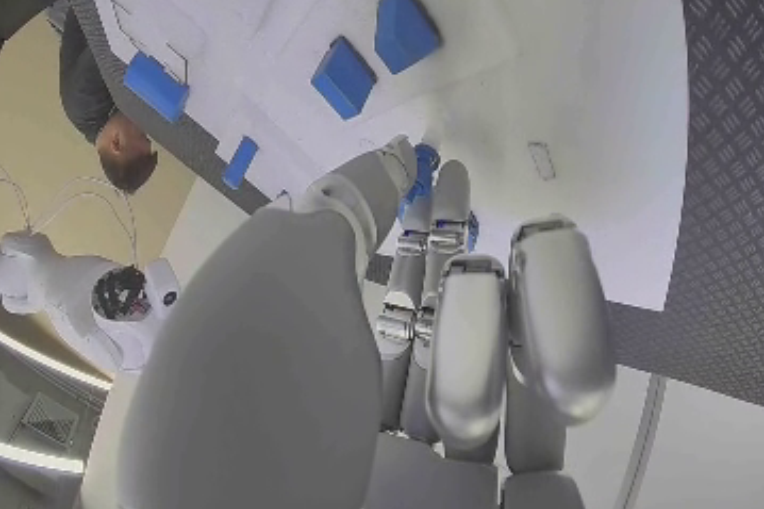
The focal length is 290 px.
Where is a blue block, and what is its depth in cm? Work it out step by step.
Pixel: (405, 33)
Edges: (381, 0), (419, 59)
Apparent span = sqrt((419 - 381)^2 + (59 - 0)^2) = 70 px
Actual span ≈ 1.9 cm
Depth = focal length * actual span / apparent span = 290 * 1.9 / 70 = 7.9 cm
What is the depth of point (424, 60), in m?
0.092
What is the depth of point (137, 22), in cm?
13.3
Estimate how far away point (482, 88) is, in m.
0.097
